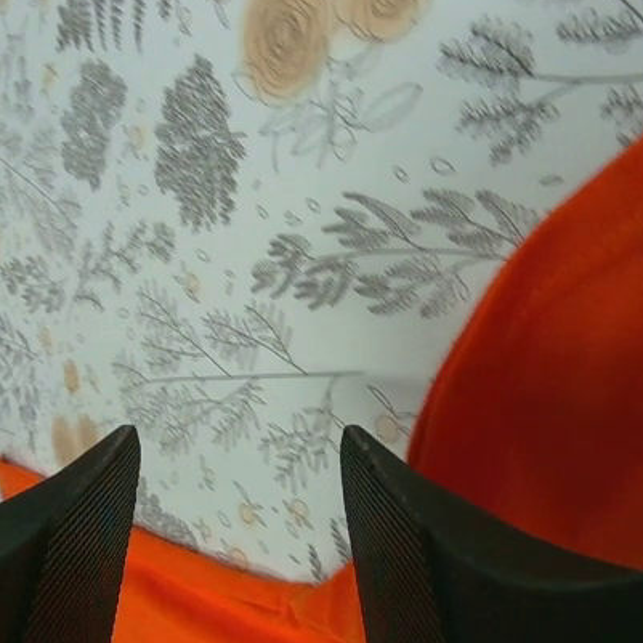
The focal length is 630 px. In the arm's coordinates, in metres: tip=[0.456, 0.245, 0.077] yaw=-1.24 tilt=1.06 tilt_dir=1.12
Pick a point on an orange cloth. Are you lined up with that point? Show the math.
Orange cloth: pixel (590, 411)
Going straight down, the gripper lands at: (399, 396)
Gap right in the image ≈ 0.055 m
Gap up in the image ≈ 0.010 m (as if seen from straight overhead; perspective puts the point's pixel below the landing spot)
Image right, in the arm's axes = (cos(yaw), sin(yaw)) = (cos(-1.24), sin(-1.24)) = (0.325, -0.946)
Image up, in the arm's axes = (-sin(yaw), cos(yaw)) = (0.946, 0.325)
Move = gap right × image right + gap up × image up = 0.055 × (0.325, -0.946) + 0.010 × (0.946, 0.325) = (0.027, -0.049) m
Goal = tip + move = (0.456, 0.245) + (0.027, -0.049) = (0.483, 0.196) m
Length of the move = √(0.027² + (-0.049)²) = 0.056 m
Lined up (within 0.02 m)? 0.056 ≥ 0.02, so no
